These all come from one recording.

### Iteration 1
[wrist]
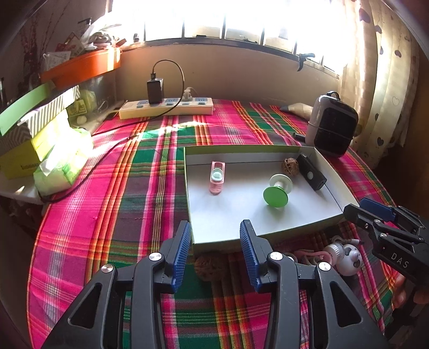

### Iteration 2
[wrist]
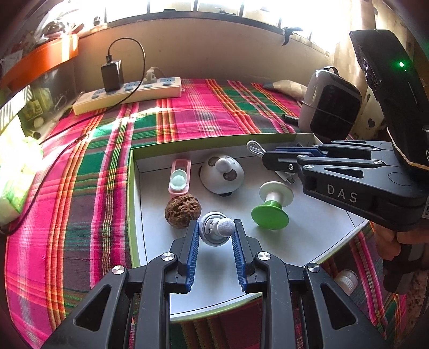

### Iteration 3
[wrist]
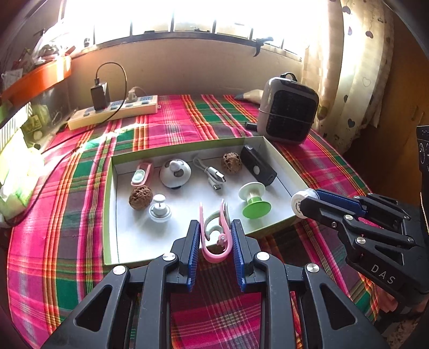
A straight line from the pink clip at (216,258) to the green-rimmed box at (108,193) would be 0.139 meters long.
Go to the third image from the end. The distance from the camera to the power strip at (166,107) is 0.370 meters.
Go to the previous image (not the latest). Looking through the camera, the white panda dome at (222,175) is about 0.155 meters away.
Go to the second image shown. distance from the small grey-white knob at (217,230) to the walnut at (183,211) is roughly 0.032 meters
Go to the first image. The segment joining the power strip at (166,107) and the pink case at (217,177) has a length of 0.272 meters.
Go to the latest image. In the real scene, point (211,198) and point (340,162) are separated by 0.354 meters, point to point.
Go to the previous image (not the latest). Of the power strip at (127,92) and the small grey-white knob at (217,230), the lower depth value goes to the small grey-white knob.
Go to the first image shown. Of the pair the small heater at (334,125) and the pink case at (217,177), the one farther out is the small heater.
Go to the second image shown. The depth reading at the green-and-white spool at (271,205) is 0.131 meters.
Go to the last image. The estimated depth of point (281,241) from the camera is 0.176 meters.
